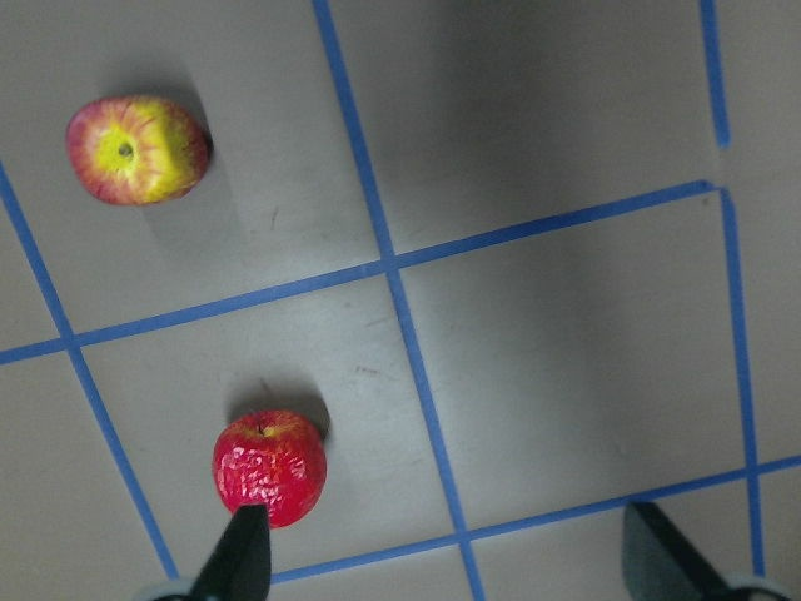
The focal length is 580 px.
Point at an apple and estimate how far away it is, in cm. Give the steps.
Position in the image: (138, 149)
Edges: (137, 95), (137, 204)
Span in the image = 204 - 95 = 109 px
Real span ≈ 6.1 cm
Depth = focal length × real span / span in the image = 580 × 6.1 / 109 = 32.5 cm
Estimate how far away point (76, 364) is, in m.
0.426
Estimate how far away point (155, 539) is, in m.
0.470
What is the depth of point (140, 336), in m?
0.421
